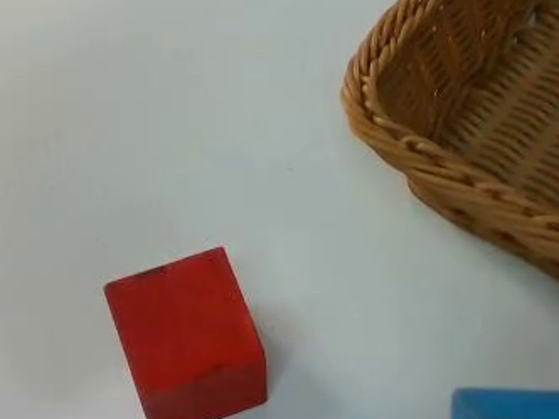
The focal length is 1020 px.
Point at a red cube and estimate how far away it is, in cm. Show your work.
Position in the image: (186, 327)
Opposite edges: (130, 363), (253, 322)
Size in the image = sqrt((253 - 130)^2 + (363 - 322)^2) = 130 px
True size ≈ 4.7 cm
Depth = focal length * true size / size in the image = 1020 * 4.7 / 130 = 36.9 cm
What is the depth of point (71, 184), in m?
0.463
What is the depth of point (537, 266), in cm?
44.2
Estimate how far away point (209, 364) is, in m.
0.370
